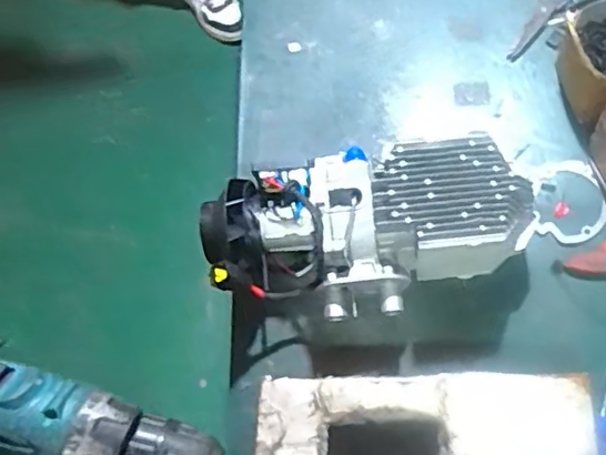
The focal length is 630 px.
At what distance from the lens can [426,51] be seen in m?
0.83

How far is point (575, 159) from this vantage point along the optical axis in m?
0.72

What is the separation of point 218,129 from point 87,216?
385 mm

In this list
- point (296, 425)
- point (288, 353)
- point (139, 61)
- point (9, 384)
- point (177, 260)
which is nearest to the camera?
point (9, 384)

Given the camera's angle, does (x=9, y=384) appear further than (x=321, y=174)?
No

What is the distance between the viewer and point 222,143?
66.42 inches

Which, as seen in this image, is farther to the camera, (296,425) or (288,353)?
(288,353)

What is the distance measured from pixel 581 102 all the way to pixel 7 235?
1443 millimetres

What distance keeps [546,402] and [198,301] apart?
3.618ft

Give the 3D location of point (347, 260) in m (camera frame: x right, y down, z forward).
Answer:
(0.048, 0.033, 0.632)

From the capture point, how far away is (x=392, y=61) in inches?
32.58

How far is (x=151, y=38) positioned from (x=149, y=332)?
2.581 ft

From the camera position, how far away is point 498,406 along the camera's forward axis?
583mm

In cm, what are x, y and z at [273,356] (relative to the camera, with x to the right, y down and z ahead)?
(-2.7, 14.3, 70.8)

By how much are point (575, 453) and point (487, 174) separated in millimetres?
281

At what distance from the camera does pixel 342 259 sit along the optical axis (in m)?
0.63

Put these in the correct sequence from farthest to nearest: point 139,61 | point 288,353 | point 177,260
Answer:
point 139,61 > point 177,260 > point 288,353

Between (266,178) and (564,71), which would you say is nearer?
(266,178)

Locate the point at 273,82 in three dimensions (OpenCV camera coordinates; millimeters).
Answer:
(-29, -179, 823)

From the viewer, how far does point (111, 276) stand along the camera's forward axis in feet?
5.38

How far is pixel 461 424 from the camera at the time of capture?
0.59 m

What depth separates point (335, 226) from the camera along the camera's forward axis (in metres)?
0.62

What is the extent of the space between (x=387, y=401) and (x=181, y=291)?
103.0cm
